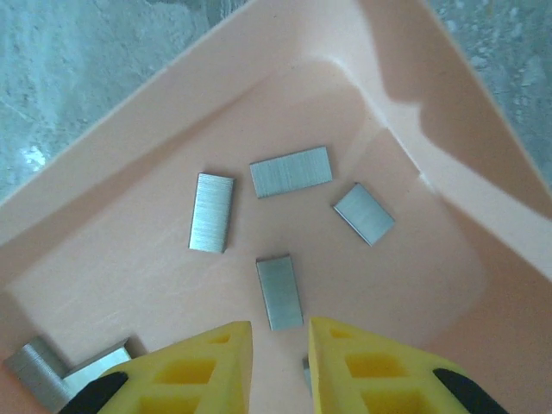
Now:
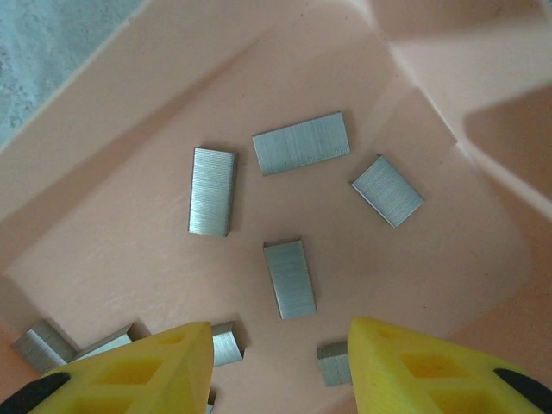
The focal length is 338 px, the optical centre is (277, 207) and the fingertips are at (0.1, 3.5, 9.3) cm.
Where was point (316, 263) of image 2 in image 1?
[302, 278]
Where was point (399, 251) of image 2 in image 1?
[375, 266]
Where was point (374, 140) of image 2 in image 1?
[352, 170]
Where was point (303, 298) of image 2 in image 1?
[291, 311]
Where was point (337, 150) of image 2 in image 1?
[322, 178]
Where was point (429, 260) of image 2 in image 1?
[400, 275]
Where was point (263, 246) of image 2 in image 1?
[256, 261]
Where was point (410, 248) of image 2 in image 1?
[385, 264]
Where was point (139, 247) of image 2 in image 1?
[140, 262]
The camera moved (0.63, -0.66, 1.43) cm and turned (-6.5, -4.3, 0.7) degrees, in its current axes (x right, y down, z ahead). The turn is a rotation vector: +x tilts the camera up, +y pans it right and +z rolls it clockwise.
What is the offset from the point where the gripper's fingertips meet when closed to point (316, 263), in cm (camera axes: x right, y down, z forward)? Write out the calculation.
Match in image 1: (302, 278)
Lens distortion: small
With the camera's turn undone = (302, 278) rotated by (6.5, 4.3, -0.7) degrees = (328, 239)
Disparity in y = 239 - 263 = -24 px
Pixels from centre = 239 - 207 = 32 px
Depth = (focal length * move down - pixels from centre * move ahead) / disparity = (338 * (-0.66) - 32 * 1.43) / (-24) = (-223.08 - 45.76) / (-24) = -268.84 / (-24) = 11.2 cm
Right of the camera = (x - centre x) * depth / focal length = (316 - 277) * 11.2 / 338 = 1.3 cm
Down from the camera = (y - centre y) * depth / focal length = (263 - 207) * 11.2 / 338 = 1.9 cm
Offset = (right, down, depth) - fingertips = (1.3, 1.9, 11.2) - (0.1, 3.5, 9.3) = (1.2, -1.6, 1.9) cm
If I closed now, would that point be between the fingertips? no
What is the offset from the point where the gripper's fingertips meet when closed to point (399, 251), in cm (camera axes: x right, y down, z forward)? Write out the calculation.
Match in image 1: (375, 266)
Lens distortion: small
With the camera's turn undone = (375, 266) rotated by (6.5, 4.3, -0.7) degrees = (402, 227)
Disparity in y = 227 - 251 = -24 px
Pixels from centre = 227 - 207 = 20 px
Depth = (focal length * move down - pixels from centre * move ahead) / disparity = (338 * (-0.66) - 20 * 1.43) / (-24) = (-223.08 - 28.6) / (-24) = -251.68 / (-24) = 10.5 cm
Right of the camera = (x - centre x) * depth / focal length = (399 - 277) * 10.5 / 338 = 3.8 cm
Down from the camera = (y - centre y) * depth / focal length = (251 - 207) * 10.5 / 338 = 1.4 cm
Offset = (right, down, depth) - fingertips = (3.8, 1.4, 10.5) - (0.1, 3.5, 9.3) = (3.7, -2.1, 1.2) cm
If I closed now, would that point be between the fingertips? no
